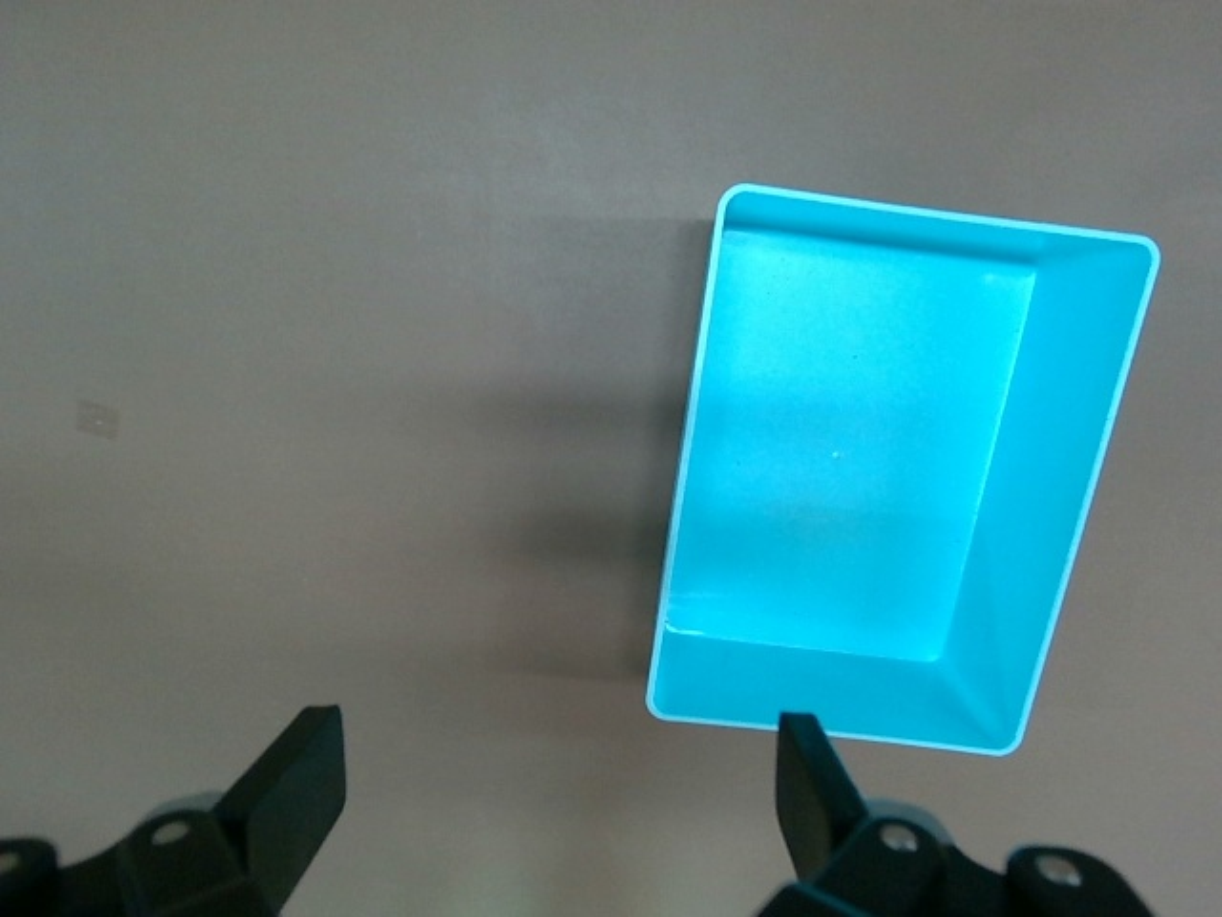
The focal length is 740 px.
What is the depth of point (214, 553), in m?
0.546
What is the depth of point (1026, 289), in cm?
49.4
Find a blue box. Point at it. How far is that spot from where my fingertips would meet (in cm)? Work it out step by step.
Where the fingertips would meet: pixel (567, 730), depth ≈ 16.4 cm
Blue box: pixel (909, 373), depth ≈ 51.0 cm
Ahead = object depth − fingertip depth = 51.0 − 16.4 = 34.6 cm
Right of the fingertips ≈ 21.4 cm
Down from the fingertips ≈ -12.1 cm
Distance = √(ahead² + right² + down²) = √(34.6² + 21.4² + (-12.1)²) = 42.4 cm
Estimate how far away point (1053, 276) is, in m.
0.474
